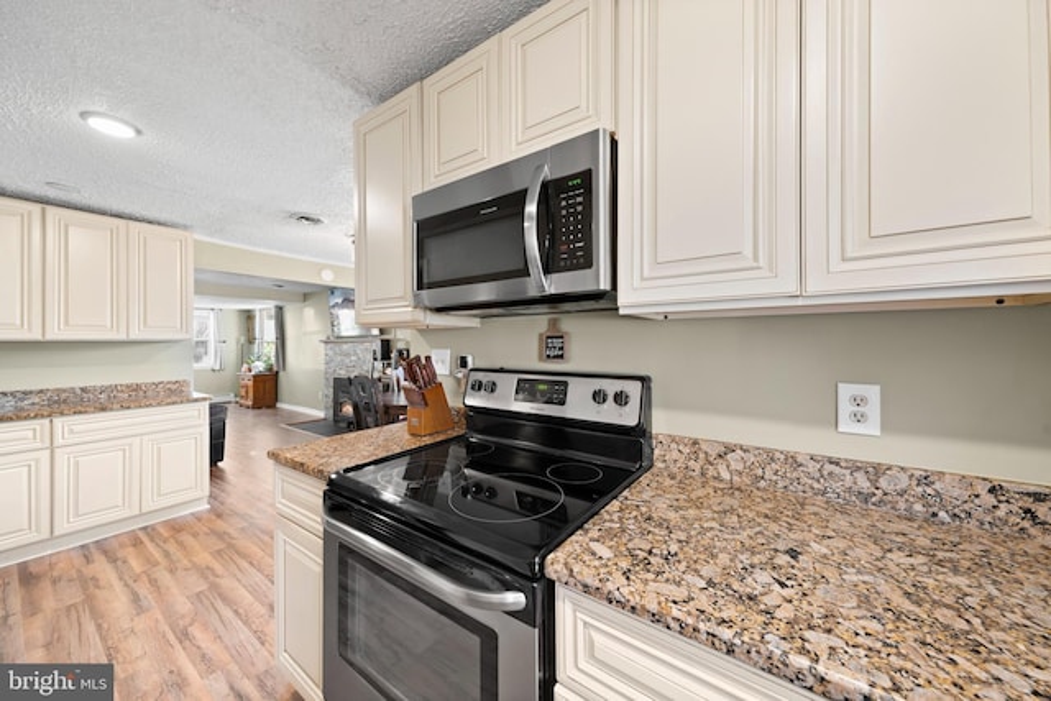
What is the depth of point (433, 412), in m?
1.703
